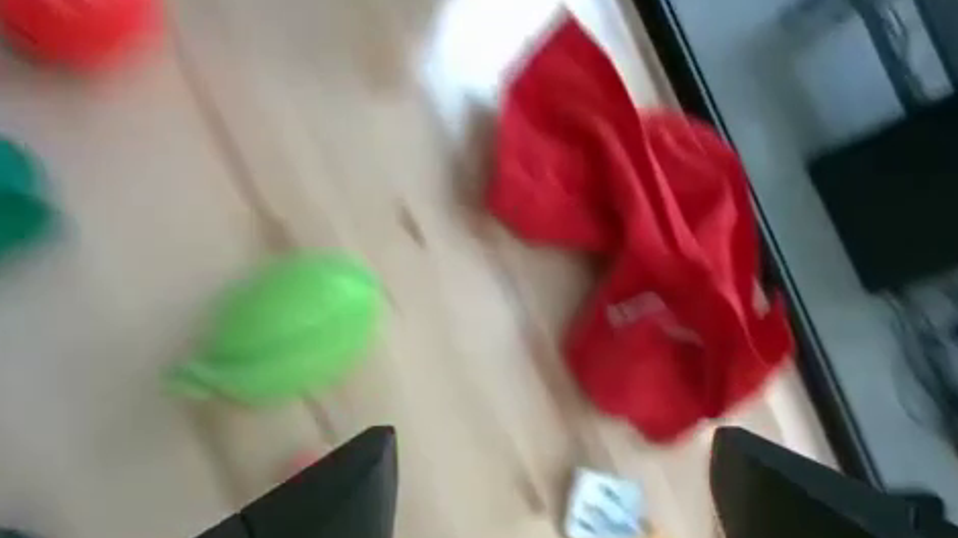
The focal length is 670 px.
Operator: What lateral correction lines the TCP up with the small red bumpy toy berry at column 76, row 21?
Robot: left 15.9 cm
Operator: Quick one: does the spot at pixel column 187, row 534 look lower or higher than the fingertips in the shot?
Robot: lower
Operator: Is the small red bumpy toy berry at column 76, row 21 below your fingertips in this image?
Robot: no
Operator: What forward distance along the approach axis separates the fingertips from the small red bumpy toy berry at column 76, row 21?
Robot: about 15.2 cm
